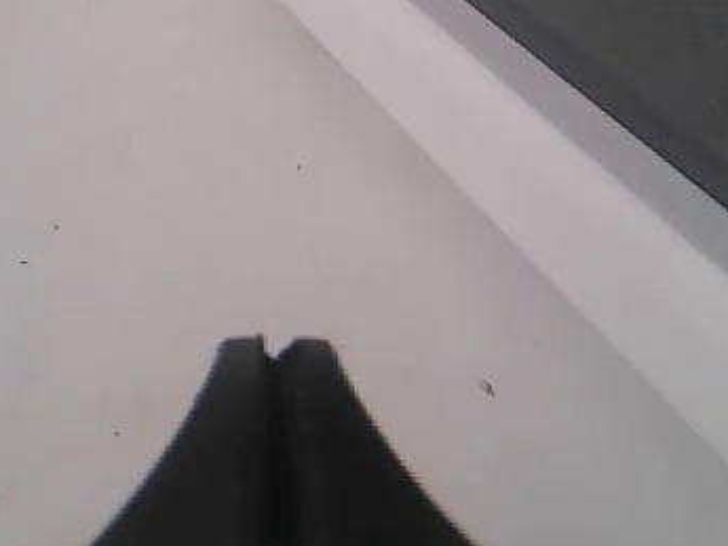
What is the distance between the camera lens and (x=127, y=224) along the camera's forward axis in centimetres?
31.7

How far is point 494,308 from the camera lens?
0.281 meters

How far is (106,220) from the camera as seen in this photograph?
1.046ft

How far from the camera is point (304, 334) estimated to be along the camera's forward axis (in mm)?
282

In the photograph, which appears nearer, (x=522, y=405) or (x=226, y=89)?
(x=522, y=405)

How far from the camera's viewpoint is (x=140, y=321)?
291 millimetres

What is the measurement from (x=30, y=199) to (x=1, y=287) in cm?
3.7

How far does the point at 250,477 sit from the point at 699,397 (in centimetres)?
17.5

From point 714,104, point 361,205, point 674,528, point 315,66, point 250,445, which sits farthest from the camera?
point 315,66

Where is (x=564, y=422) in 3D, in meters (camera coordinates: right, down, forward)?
(0.046, 0.034, 0.257)

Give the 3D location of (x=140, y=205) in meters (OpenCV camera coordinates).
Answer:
(-0.070, -0.021, 0.322)

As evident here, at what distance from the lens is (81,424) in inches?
10.65

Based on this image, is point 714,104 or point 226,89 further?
point 226,89

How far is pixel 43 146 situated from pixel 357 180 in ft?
0.371

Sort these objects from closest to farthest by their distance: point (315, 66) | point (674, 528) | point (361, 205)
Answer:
point (674, 528) → point (361, 205) → point (315, 66)

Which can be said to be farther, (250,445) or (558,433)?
(558,433)

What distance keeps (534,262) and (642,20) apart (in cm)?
9.1

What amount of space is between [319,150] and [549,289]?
8.8cm

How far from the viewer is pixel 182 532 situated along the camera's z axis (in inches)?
3.14

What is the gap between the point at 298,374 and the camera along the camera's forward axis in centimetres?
10.7

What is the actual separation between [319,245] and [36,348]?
3.34 inches

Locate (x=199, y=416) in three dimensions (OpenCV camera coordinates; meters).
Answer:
(-0.015, 0.013, 0.098)

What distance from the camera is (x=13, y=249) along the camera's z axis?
315 mm
